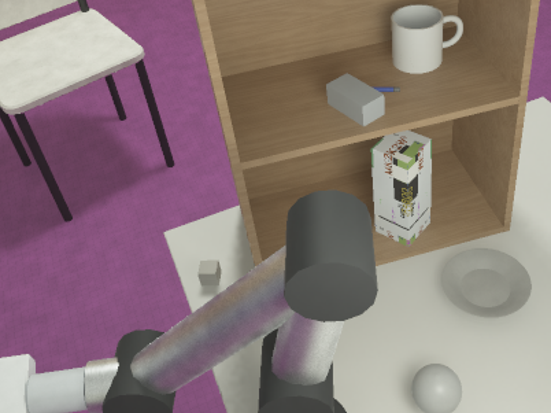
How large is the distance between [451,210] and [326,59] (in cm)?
35.4

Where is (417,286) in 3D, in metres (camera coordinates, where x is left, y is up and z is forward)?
(-0.233, -0.130, 1.106)

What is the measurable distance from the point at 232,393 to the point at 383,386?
0.723 ft

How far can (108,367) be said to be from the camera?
0.920m

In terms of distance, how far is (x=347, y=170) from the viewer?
1.298 metres

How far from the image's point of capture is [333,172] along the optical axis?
129.3cm

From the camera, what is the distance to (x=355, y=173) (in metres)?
1.305

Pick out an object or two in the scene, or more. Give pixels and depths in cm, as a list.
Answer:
- ball (436,390): 90.0 cm
- block (355,99): 95.1 cm

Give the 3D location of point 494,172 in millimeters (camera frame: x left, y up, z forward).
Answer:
(-373, 58, 1132)

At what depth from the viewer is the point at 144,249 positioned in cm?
211.9

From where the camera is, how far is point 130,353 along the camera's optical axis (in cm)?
92.3

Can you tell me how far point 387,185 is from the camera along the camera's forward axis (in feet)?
3.571

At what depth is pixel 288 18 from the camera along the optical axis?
3.465 feet
